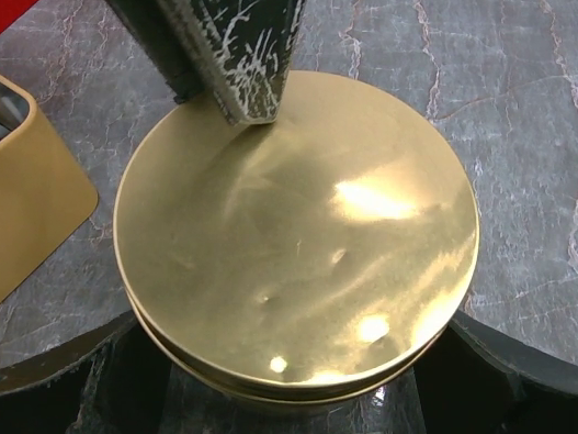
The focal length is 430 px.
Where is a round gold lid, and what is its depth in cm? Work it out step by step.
Position in the image: (298, 251)
Edges: (125, 284), (470, 184)
Apparent size = √((470 − 125)² + (284 − 184)²) = 359 px
Actual size ≈ 7.8 cm
Depth = focal length × actual size ÷ apparent size = 430 × 7.8 ÷ 359 = 9.3 cm
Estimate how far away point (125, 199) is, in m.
0.095
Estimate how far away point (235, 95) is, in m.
0.090
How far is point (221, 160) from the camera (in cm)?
10.0
